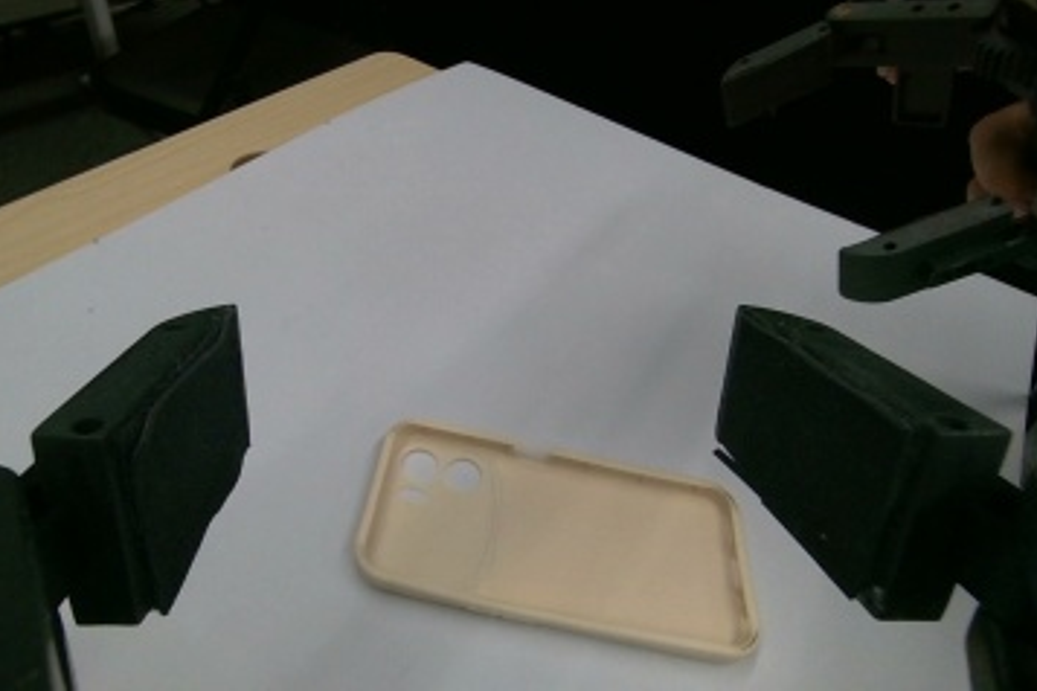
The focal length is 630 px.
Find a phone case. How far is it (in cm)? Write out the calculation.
Pixel: (582, 544)
Edge pixels: (370, 499), (747, 580)
Size in pixels = sqrt((747 - 370)^2 + (580 - 499)^2) = 386 px
Real size: about 17.0 cm
Depth = focal length * real size / size in pixels = 630 * 17.0 / 386 = 27.7 cm
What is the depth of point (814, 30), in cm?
23.1
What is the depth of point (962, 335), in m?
0.412
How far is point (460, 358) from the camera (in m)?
0.350
